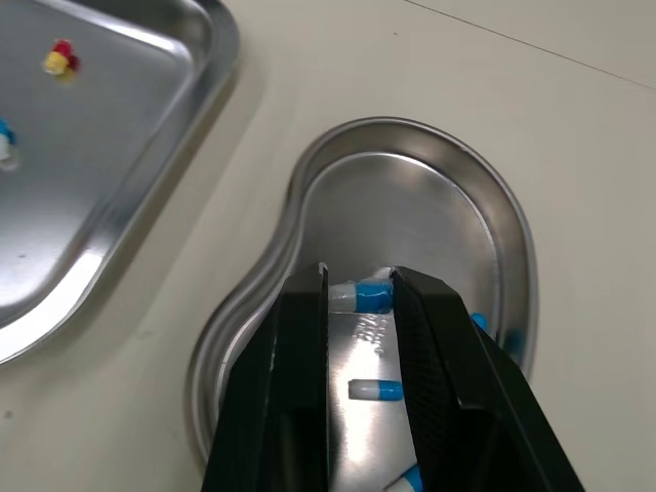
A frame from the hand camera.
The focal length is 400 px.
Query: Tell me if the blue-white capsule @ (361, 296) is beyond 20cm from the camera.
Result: No
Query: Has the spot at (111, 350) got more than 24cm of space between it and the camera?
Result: No
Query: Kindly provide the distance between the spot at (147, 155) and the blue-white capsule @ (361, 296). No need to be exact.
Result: 12cm
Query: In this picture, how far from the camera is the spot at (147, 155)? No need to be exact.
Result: 16cm
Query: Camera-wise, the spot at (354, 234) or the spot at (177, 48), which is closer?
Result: The spot at (354, 234)
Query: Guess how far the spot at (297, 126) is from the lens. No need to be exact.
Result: 20cm
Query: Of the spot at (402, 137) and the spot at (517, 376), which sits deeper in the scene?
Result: The spot at (402, 137)
